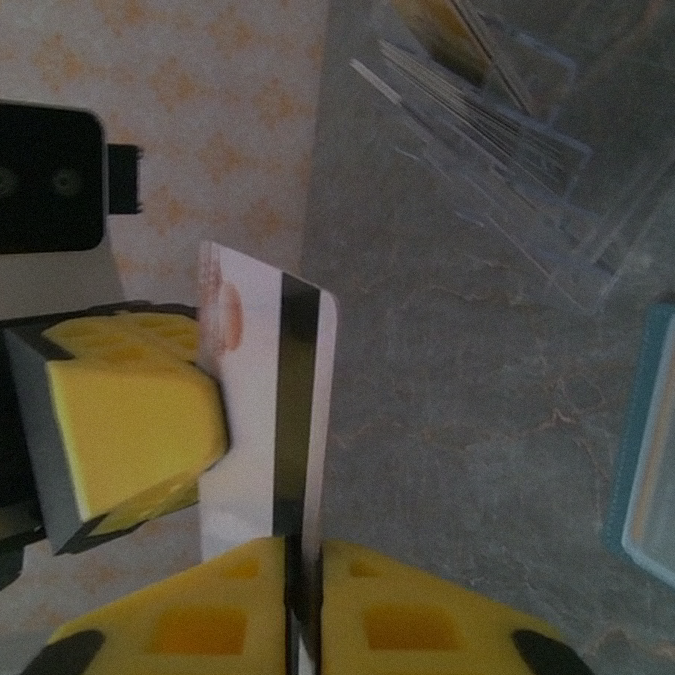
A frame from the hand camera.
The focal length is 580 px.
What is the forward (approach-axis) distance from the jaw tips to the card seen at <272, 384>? 0.5 in.
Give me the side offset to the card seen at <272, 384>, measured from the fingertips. Left 0.2 in.
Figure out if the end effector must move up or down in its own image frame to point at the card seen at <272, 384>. Up.
